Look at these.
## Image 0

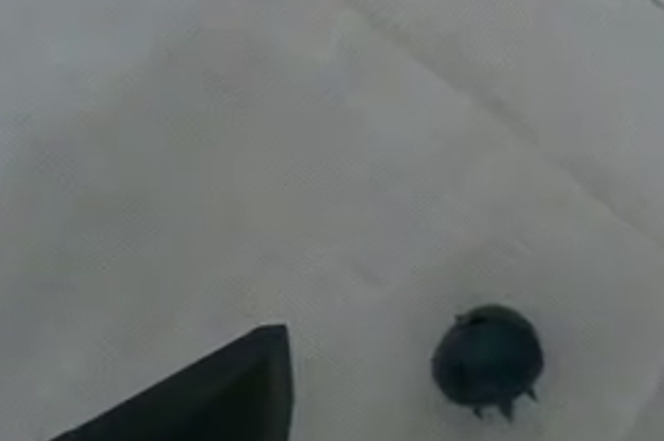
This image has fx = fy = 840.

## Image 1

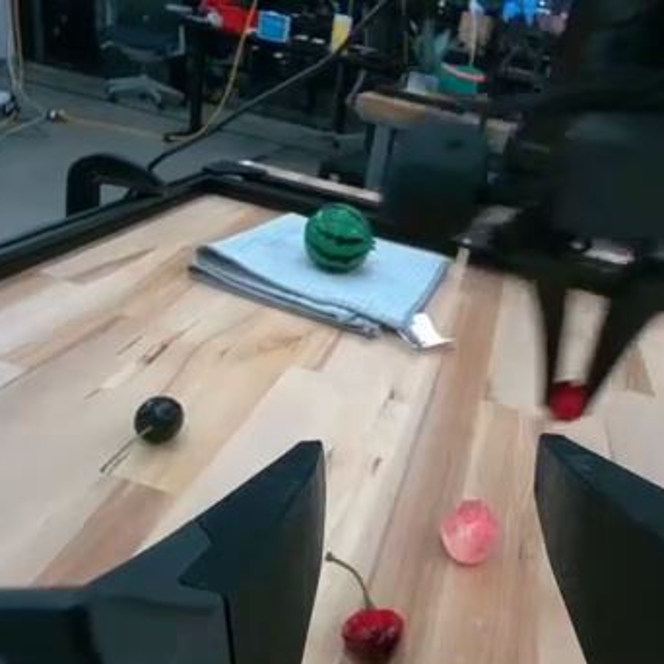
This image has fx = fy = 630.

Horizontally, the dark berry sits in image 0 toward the right.
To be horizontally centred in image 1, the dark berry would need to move right.
